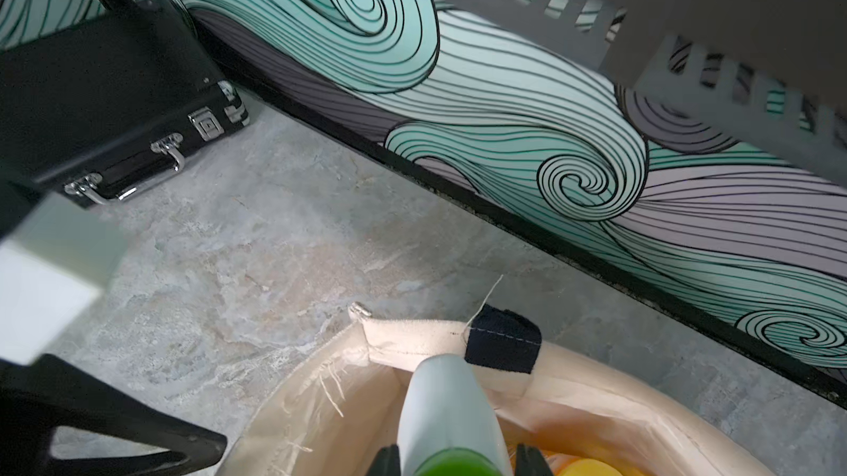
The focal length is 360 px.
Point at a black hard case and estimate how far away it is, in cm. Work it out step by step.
Pixel: (62, 108)
Edges: (55, 33), (114, 199)
Size in the image = √((114 - 55)² + (199 - 33)²) = 176 px
Real size ≈ 21.1 cm
Distance from the camera = focal length · real size / size in the image = 360 · 21.1 / 176 = 43.2 cm
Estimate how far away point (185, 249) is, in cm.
43.6
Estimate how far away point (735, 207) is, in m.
0.36
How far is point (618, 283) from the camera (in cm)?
50.0
